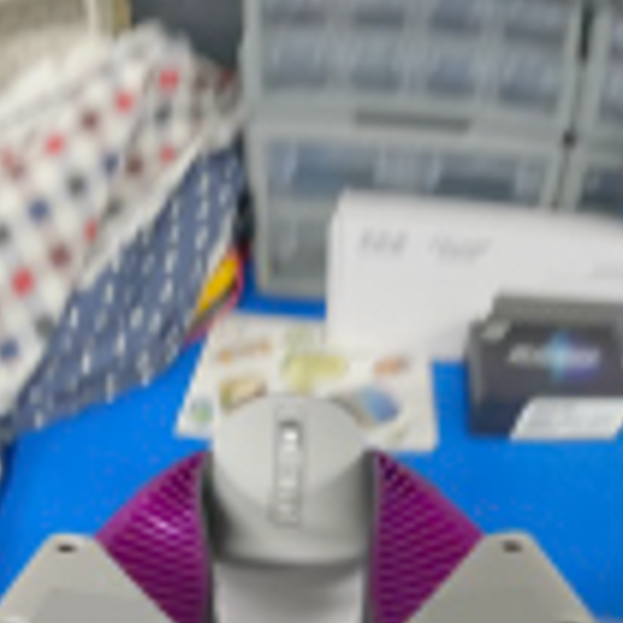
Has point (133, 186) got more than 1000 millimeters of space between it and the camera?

Nope.

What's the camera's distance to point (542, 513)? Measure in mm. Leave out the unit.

342

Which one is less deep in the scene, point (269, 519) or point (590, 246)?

point (269, 519)

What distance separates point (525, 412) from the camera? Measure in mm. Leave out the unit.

378

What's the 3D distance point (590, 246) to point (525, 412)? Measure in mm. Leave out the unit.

146

